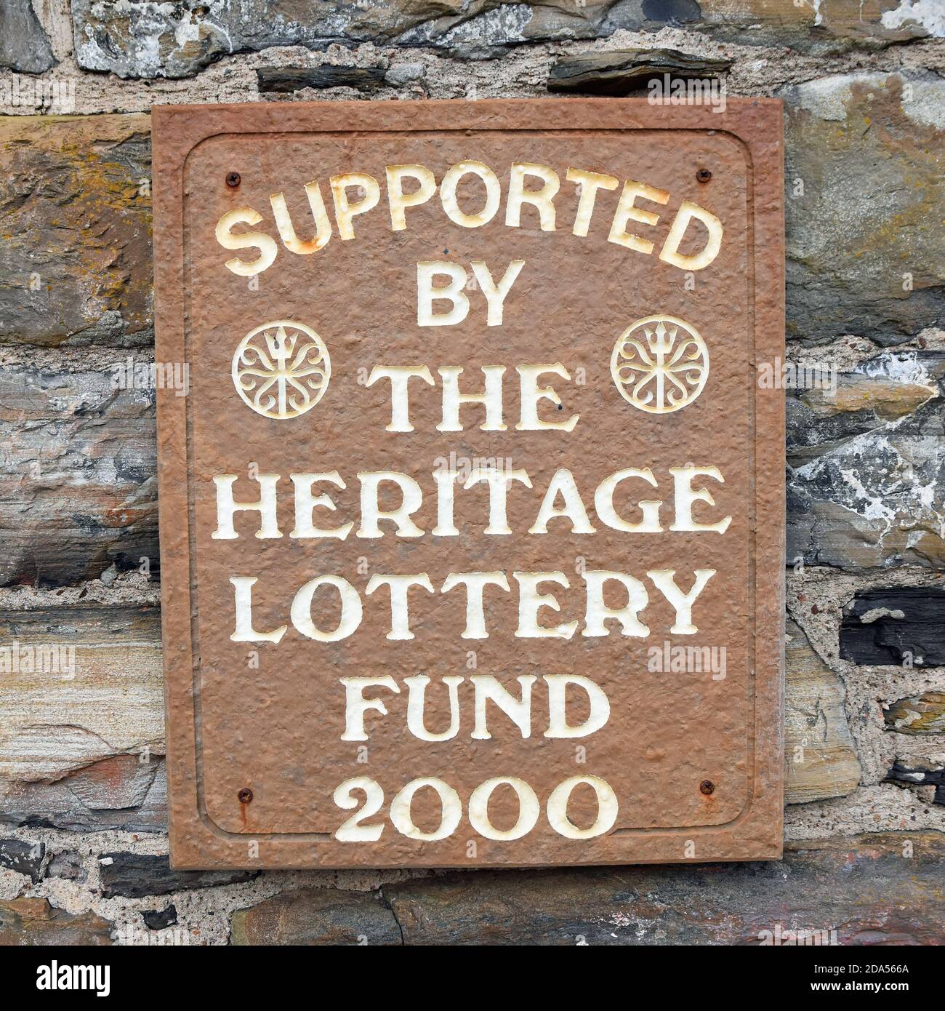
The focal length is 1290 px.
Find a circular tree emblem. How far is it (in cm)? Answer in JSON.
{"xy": [281, 369], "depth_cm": 71.8}
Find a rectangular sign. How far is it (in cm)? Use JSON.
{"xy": [469, 481], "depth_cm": 72.3}
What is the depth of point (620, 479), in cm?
72.2
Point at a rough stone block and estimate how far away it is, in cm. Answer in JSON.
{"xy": [815, 728], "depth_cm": 75.7}
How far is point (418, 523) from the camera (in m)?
0.725
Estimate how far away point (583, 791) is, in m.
0.730
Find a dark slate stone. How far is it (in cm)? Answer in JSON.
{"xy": [629, 70], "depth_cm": 73.0}
